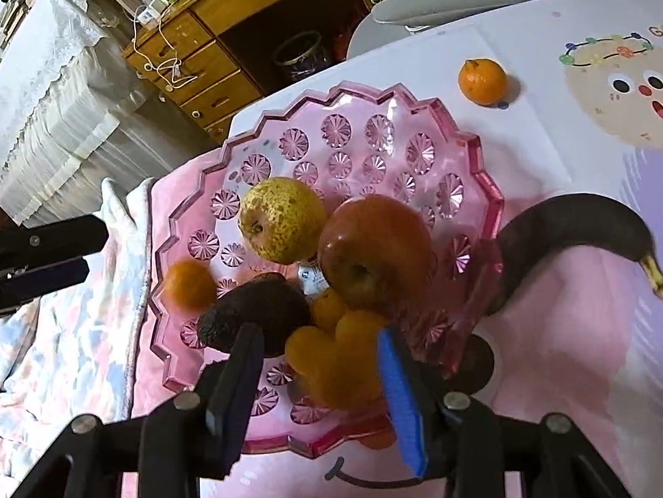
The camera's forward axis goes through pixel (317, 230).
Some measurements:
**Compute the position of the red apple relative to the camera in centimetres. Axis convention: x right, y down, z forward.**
[2.8, 0.7, 18.6]

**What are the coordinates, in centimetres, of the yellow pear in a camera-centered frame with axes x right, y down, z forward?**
[-2.8, -1.6, 25.4]

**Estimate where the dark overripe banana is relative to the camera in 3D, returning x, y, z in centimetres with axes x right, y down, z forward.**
[16.3, -0.3, 18.6]

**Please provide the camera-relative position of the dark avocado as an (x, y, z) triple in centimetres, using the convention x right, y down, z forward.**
[-4.2, 4.6, 22.7]

